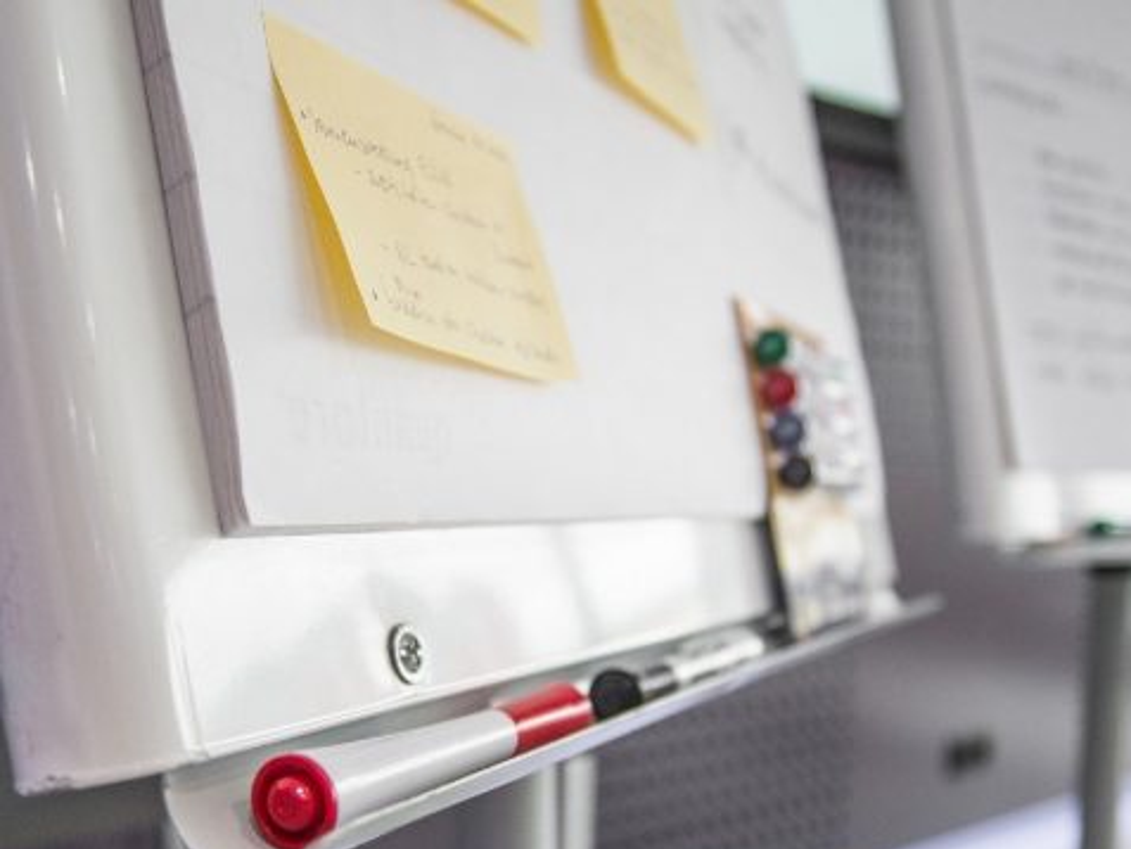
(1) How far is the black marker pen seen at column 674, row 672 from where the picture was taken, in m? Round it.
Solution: 0.64 meters
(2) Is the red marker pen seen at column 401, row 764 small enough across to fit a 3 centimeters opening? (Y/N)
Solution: Y
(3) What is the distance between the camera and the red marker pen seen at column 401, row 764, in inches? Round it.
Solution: 18 inches
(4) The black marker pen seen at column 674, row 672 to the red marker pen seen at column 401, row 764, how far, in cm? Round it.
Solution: 19 centimeters
